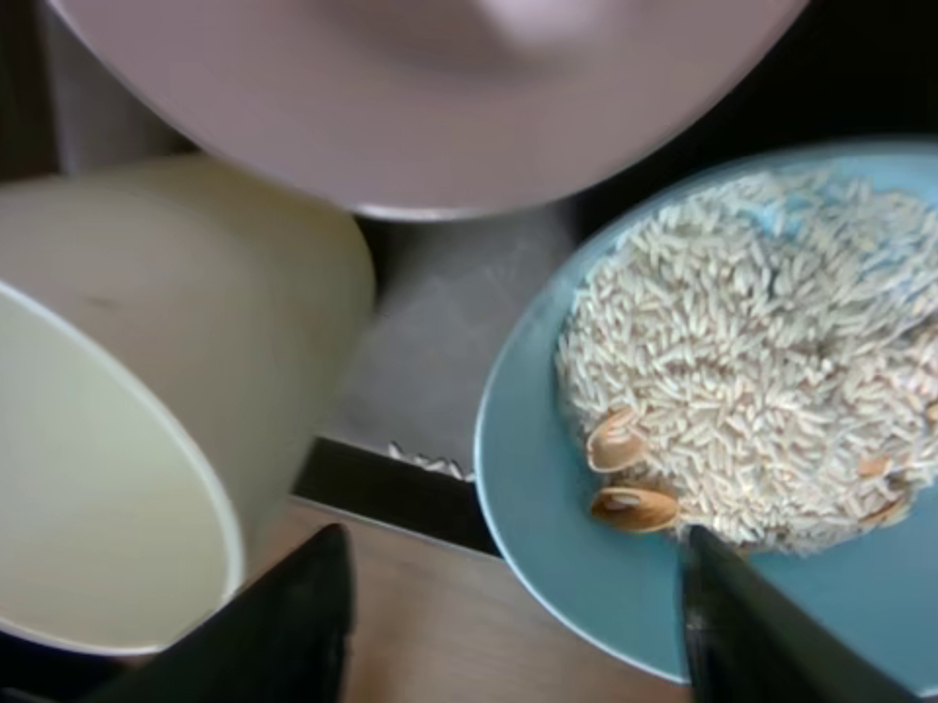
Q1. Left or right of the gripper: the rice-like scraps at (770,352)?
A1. right

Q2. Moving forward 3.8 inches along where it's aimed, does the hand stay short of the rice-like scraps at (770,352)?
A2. no

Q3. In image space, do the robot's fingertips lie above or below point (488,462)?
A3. below

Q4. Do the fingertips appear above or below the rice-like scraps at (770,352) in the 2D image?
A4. below

